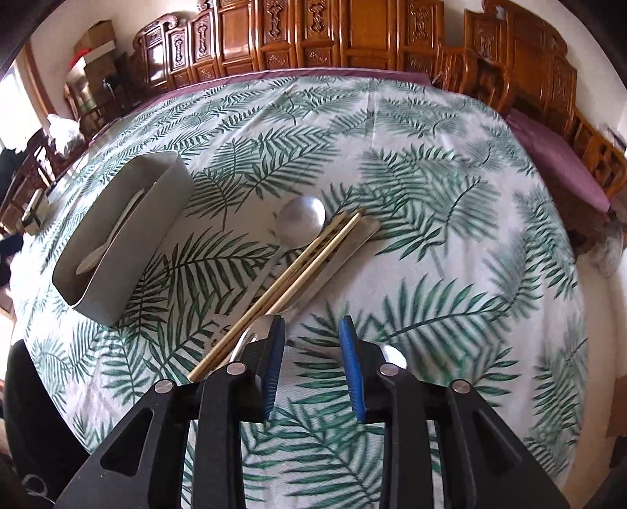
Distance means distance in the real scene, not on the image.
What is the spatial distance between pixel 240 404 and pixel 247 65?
1.48 meters

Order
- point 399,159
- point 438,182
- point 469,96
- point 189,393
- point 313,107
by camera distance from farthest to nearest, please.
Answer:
point 469,96 → point 313,107 → point 399,159 → point 438,182 → point 189,393

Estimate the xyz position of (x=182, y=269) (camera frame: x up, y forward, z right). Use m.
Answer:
(-0.005, 0.206, -0.123)

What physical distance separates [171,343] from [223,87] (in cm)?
67.1

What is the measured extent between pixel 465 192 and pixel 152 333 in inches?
13.87

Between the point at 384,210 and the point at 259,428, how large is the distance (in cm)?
21.2

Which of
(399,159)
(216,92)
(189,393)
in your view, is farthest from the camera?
(216,92)

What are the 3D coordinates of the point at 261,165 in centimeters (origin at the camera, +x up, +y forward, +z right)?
(12.2, 27.5, -6.2)

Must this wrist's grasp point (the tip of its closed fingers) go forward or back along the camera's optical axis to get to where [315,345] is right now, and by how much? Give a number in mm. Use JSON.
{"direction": "forward", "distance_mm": 33}

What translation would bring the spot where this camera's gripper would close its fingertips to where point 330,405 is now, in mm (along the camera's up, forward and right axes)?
(-57, 11, 11)

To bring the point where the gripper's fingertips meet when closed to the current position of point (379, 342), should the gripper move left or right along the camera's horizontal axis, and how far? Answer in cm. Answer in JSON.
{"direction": "right", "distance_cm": 4.5}

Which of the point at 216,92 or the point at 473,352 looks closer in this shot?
the point at 473,352

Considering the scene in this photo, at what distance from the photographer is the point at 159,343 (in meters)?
0.17

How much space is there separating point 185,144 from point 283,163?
21.9 cm

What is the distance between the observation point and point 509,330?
146 mm

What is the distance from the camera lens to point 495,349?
14.2cm

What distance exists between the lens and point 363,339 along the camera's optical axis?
0.531 ft

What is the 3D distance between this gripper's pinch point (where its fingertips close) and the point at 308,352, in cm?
4.0

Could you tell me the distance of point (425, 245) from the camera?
7.73 inches

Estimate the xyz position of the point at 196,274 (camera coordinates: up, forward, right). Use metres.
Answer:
(-0.009, 0.202, -0.105)

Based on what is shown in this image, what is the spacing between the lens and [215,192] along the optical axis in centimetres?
25.8

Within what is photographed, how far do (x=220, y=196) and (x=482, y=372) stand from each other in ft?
1.00

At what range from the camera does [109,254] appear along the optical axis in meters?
0.16

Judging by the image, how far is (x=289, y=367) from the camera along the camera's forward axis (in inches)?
6.14

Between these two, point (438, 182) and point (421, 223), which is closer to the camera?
point (421, 223)

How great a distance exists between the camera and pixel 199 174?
28.3cm

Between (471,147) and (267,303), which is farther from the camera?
(471,147)
